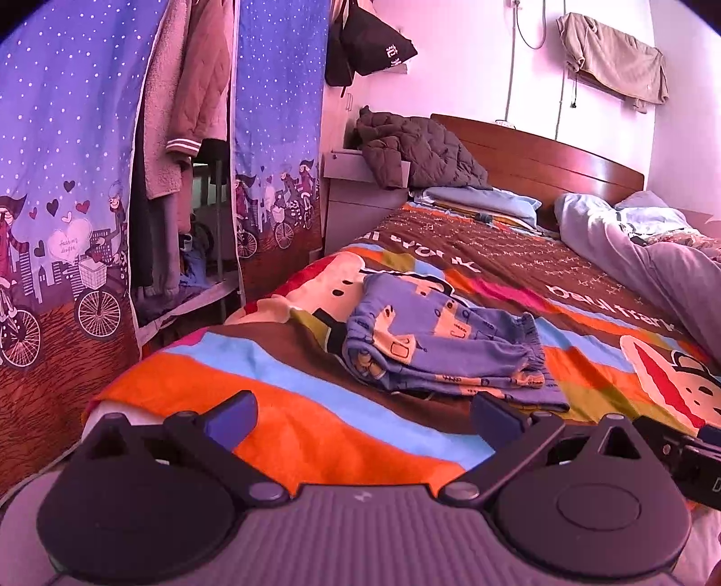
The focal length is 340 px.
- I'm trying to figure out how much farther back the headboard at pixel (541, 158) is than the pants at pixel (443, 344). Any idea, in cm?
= 137.9
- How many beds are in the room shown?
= There is one bed.
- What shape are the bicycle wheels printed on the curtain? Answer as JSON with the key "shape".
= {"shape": "round"}
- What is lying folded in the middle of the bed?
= It is a folded purple garment with an orange print, which looks like a pair of pants.
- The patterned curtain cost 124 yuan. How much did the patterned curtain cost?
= The patterned curtain cost 124 yuan.
